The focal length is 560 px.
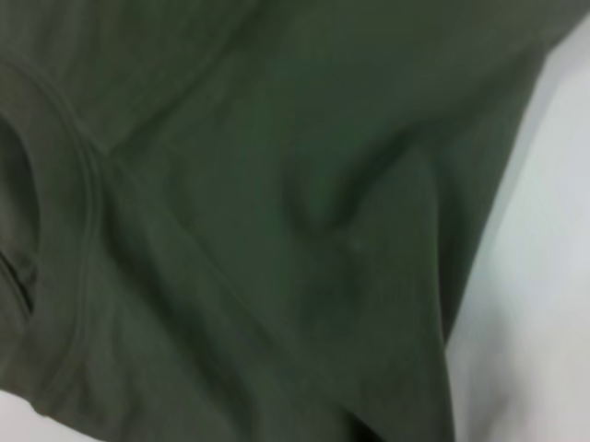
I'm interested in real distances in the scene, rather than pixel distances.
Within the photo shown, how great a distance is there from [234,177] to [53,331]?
0.098 metres

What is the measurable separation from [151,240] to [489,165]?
13.3 cm

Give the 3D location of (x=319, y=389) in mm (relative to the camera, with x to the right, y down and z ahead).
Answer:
(7, 61, 207)

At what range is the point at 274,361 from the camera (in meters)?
0.211

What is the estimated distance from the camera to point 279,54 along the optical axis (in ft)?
0.703

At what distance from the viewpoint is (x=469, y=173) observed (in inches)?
7.85

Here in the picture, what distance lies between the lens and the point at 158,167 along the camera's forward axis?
22.5 centimetres

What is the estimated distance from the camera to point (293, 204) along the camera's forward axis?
21.2 cm

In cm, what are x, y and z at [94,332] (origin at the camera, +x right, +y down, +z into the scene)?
(-8.3, 4.4, 22.6)

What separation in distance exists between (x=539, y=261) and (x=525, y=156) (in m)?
0.037

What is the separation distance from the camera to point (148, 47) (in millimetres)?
229

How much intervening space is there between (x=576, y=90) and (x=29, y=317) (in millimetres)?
226

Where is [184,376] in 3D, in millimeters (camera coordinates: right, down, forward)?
(-45, 59, 217)

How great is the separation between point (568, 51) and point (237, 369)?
16.5cm

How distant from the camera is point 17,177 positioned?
0.238m

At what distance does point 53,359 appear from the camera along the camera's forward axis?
0.229 m

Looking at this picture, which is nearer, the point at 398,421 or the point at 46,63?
the point at 398,421

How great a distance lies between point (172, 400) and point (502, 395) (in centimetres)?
12.2

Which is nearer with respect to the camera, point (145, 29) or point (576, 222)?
point (576, 222)

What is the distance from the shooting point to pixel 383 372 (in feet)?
0.657

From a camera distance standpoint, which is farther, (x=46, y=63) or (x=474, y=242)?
(x=46, y=63)
